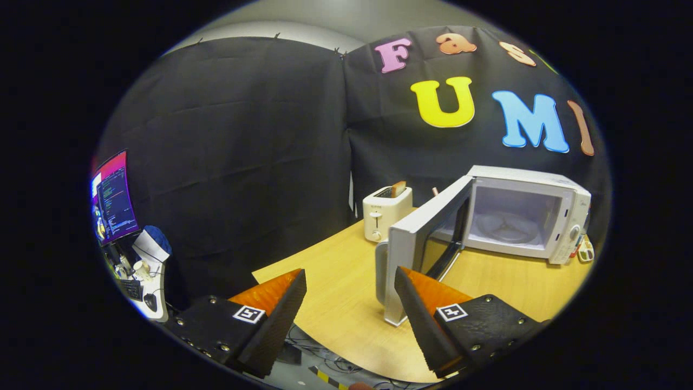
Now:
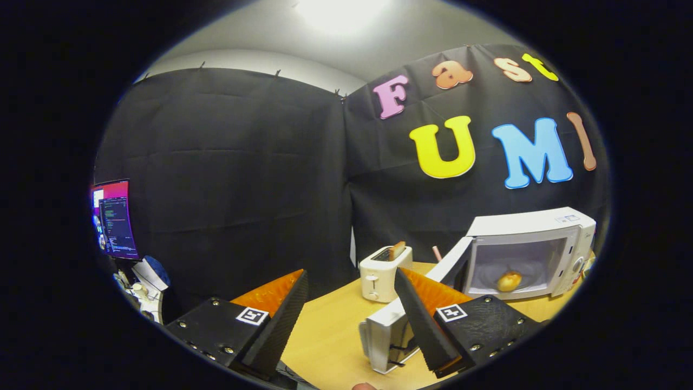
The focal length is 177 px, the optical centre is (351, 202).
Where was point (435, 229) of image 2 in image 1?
[433, 175]
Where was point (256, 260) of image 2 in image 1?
[259, 208]
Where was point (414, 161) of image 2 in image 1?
[414, 110]
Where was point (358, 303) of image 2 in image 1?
[361, 245]
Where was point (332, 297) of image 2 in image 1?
[336, 237]
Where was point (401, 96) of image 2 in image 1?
[404, 55]
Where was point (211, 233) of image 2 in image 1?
[214, 185]
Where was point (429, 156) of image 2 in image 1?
[429, 107]
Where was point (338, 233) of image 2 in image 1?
[338, 175]
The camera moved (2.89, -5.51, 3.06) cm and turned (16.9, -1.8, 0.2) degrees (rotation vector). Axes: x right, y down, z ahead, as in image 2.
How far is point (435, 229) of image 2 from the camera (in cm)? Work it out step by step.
In image 1: (433, 175)
Lens distortion: too large to triangulate
Depth by eye ≈ 74.9 cm
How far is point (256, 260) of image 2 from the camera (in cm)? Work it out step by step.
In image 1: (259, 208)
Lens distortion: too large to triangulate
Depth by eye ≈ 66.7 cm
